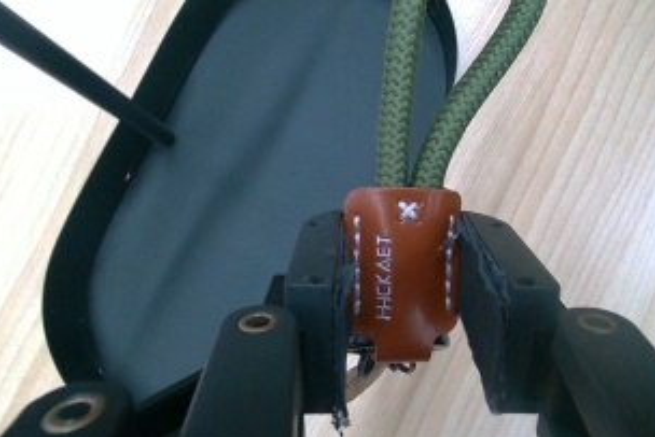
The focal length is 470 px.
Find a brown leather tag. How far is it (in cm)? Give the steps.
Pixel: (399, 220)
Endpoints: (402, 188), (402, 360)
Size in pixels = 360 - 188 = 172 px
Actual size ≈ 3.5 cm
Distance = focal length · actual size / size in pixels = 470 · 3.5 / 172 = 9.6 cm
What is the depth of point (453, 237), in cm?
9.8
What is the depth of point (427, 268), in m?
0.096
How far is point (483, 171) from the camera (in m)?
0.271
